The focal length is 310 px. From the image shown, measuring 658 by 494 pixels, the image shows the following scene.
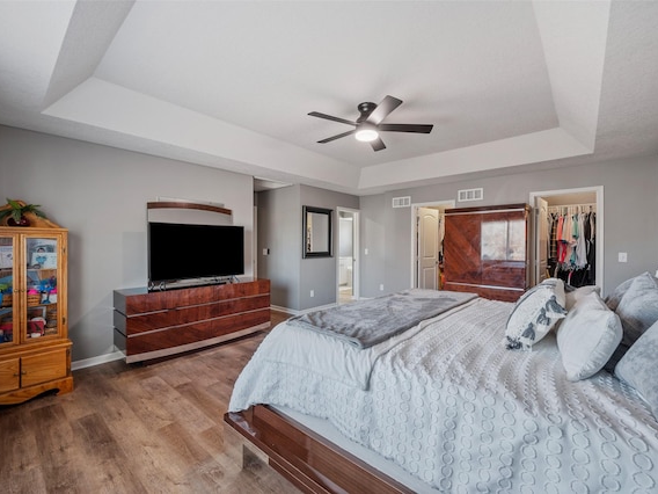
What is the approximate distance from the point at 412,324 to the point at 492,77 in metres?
2.14

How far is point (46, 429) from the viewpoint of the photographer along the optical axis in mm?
2179

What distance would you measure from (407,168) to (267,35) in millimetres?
3459

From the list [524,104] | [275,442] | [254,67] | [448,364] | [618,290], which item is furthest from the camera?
[524,104]

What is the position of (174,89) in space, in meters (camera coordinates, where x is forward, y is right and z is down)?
(2.84, -1.41, -1.43)

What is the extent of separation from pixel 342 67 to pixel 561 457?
2616 millimetres

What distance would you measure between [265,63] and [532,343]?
257 cm

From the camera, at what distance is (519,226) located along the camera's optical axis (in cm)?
425

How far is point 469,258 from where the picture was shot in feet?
15.2

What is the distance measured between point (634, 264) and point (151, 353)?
572 centimetres

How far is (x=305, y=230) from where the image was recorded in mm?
5467

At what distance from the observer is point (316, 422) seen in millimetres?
1597

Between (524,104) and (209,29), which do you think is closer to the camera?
(209,29)

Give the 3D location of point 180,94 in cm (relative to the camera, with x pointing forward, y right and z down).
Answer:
(292, -140, -143)

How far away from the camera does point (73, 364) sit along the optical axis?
317 centimetres

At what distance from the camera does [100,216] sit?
3369mm

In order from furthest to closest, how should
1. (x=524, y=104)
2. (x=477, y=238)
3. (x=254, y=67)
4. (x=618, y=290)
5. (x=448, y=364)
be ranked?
1. (x=477, y=238)
2. (x=524, y=104)
3. (x=254, y=67)
4. (x=618, y=290)
5. (x=448, y=364)

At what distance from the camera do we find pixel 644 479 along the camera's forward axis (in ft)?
2.75

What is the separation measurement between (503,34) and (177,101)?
2.82 m

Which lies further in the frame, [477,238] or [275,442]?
[477,238]

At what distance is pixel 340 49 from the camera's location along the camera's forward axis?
2233 millimetres

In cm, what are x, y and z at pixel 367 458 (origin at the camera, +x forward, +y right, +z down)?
(140, 17, 95)

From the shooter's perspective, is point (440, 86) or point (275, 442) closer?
point (275, 442)
